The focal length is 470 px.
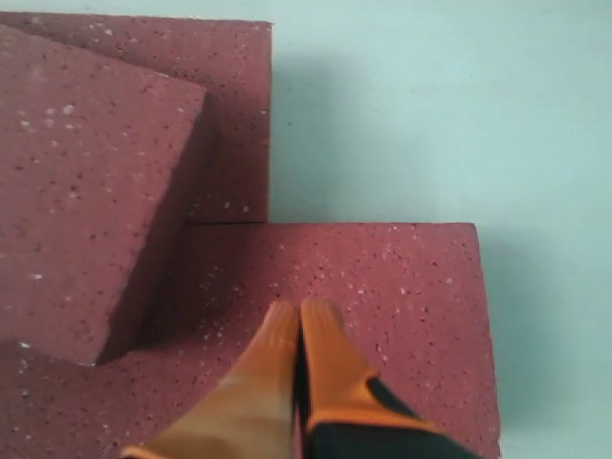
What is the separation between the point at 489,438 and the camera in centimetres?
21.8

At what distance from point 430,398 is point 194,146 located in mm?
156

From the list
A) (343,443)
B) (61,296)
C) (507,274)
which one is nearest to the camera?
(343,443)

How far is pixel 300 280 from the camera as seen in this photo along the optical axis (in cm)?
22.6

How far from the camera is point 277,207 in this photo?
0.944 feet

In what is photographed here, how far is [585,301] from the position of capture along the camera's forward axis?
11.36 inches

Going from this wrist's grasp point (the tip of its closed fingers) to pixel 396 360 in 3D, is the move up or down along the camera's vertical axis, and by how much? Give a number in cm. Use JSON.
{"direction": "down", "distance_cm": 3.9}

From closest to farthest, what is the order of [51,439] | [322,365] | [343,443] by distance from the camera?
[343,443] < [322,365] < [51,439]

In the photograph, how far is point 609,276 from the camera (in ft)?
0.961

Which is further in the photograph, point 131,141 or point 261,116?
point 261,116

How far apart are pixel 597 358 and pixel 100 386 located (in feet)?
0.895

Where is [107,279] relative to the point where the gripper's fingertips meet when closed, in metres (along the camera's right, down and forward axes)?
(-0.071, -0.006, 0.053)

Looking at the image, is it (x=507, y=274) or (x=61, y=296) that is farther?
(x=507, y=274)

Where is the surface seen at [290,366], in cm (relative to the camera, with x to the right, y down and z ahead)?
(-0.3, 2.8, 8.5)

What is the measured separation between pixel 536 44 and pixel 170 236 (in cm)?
27.7

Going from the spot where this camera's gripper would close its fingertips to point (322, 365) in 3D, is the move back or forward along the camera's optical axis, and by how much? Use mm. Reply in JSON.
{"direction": "back", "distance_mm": 35}

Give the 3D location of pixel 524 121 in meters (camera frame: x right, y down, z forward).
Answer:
(0.144, -0.057, 0.312)

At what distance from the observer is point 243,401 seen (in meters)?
0.073

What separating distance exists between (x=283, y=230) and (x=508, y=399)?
166 mm

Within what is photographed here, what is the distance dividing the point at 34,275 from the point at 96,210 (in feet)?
0.101

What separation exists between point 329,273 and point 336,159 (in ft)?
0.310

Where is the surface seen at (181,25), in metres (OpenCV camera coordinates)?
(-0.067, -0.100, 0.257)

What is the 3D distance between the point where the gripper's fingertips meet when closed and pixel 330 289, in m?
0.107

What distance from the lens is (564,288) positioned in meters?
0.290

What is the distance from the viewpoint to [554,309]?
286mm

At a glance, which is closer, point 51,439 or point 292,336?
point 292,336

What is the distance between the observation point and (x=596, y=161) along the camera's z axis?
309 millimetres
